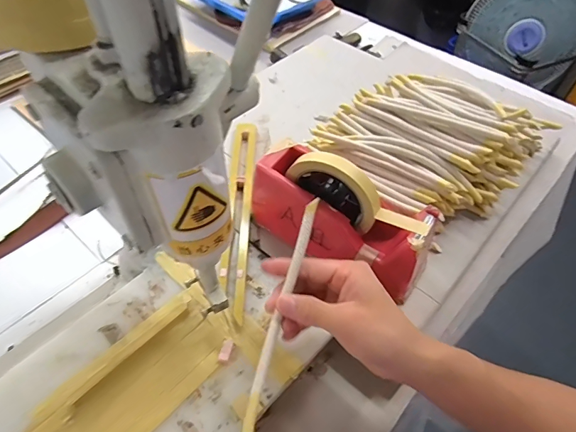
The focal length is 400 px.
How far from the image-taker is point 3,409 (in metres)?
0.353

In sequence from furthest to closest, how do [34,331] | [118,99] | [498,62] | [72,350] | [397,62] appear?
[498,62], [397,62], [34,331], [72,350], [118,99]

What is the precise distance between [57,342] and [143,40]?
341 millimetres

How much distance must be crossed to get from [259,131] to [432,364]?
1.300 feet

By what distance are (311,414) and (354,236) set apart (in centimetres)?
19.4

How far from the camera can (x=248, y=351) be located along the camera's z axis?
0.395m

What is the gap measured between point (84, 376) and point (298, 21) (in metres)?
0.772

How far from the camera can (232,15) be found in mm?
818

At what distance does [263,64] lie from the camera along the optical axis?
79.2 centimetres

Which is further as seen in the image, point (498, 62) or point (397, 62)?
point (498, 62)

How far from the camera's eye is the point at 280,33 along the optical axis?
0.821 meters

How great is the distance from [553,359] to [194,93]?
1439 mm

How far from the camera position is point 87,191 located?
23.9 cm

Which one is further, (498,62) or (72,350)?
(498,62)

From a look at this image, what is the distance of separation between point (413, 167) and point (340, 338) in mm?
243

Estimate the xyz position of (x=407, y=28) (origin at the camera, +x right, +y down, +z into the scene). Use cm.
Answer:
(57.4, -90.2, 193.0)

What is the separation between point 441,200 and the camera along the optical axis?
458 mm

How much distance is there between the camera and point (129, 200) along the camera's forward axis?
0.237m

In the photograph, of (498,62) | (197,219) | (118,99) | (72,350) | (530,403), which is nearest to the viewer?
(118,99)

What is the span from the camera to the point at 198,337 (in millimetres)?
403

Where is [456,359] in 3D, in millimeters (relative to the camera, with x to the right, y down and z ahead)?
(141, 120, 338)

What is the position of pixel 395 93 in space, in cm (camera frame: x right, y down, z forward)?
(14.6, -16.7, 54.4)

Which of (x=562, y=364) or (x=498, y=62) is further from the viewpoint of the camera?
(x=498, y=62)
